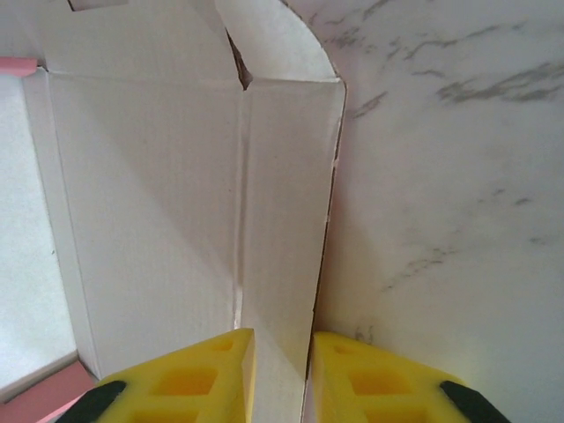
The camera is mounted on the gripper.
[request] Is it the surface at (547, 179) or the surface at (225, 30) that's farther from the camera?
[reply] The surface at (225, 30) is deeper.
[request] More than 200mm between the camera and the surface at (135, 34)?
[reply] No
[request] Estimate the real-world distance between the surface at (266, 248) and the surface at (135, 34). Give it in millimeters.
[reply] Roughly 78mm.
[request] the depth at the surface at (199, 157) in millimeters?
[reply] About 101mm.
[request] How far from the camera would you say the surface at (350, 143) is in millimeters?
[reply] Close to 72mm.
[request] Is the surface at (336, 57) at a shallower depth than the surface at (266, 248)?
[reply] Yes
[request] Not the pixel distance, the real one: how far is the surface at (199, 157) from the surface at (547, 179) in millimeters?
[reply] It's about 82mm.
